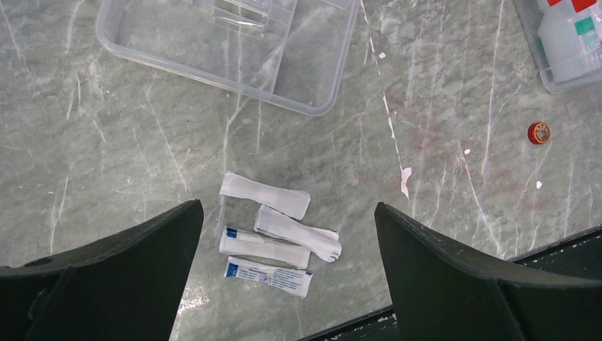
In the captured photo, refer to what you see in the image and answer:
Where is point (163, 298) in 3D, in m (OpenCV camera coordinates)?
(-0.049, 0.045, 0.109)

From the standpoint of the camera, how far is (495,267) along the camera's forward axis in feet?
0.239

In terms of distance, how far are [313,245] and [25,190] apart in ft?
0.808

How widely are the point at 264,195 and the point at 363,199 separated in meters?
0.101

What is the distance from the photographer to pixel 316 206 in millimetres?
303

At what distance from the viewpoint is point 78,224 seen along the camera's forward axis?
257 millimetres

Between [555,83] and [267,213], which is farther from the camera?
[555,83]

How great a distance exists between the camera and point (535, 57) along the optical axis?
1.178ft

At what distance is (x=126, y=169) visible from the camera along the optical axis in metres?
0.266

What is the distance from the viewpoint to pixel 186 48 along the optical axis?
277mm

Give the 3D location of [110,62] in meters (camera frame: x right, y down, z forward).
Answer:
(-0.165, -0.096, 0.264)

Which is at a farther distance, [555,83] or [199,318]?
[555,83]

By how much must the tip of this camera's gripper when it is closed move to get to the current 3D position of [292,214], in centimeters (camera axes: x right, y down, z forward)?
(-0.2, 2.2, 14.3)

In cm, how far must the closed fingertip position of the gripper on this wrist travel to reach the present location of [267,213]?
13.8

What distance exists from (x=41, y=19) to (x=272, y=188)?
24.0cm

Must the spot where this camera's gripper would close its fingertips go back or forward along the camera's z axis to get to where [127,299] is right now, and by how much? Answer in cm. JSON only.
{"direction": "back", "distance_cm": 6.3}

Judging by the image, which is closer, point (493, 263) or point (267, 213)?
point (493, 263)

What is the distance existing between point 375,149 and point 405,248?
219 millimetres

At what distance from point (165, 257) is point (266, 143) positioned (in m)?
0.193

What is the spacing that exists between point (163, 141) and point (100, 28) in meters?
0.110

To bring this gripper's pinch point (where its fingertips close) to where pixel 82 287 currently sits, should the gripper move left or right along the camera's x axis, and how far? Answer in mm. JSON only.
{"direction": "left", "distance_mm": 43}

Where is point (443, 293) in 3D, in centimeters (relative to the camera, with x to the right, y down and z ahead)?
(3.7, 3.2, 8.0)

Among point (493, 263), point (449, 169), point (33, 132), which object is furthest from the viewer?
point (449, 169)

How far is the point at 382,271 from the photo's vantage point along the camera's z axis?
317 mm

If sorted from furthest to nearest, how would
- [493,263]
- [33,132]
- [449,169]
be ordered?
[449,169] > [33,132] > [493,263]

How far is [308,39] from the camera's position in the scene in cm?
30.2

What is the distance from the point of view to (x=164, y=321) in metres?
0.110
